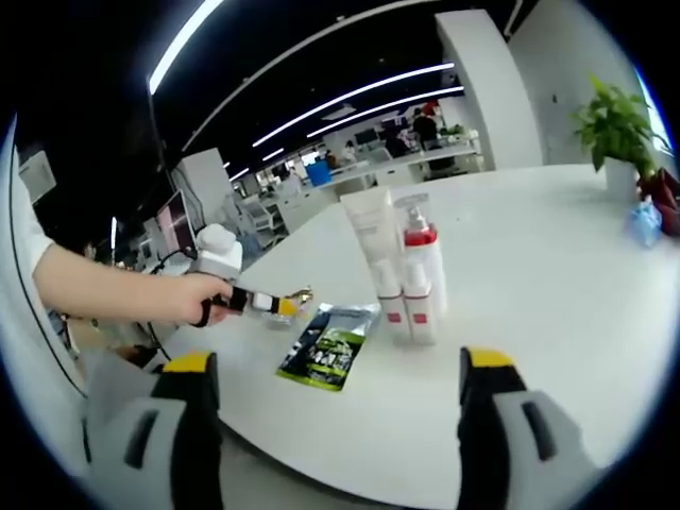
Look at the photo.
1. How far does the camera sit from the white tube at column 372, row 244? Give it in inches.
10.5 inches
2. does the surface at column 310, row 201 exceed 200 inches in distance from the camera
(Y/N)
N
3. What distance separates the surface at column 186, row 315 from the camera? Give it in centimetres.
22.6 centimetres
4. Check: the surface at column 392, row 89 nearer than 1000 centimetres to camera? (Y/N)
Y
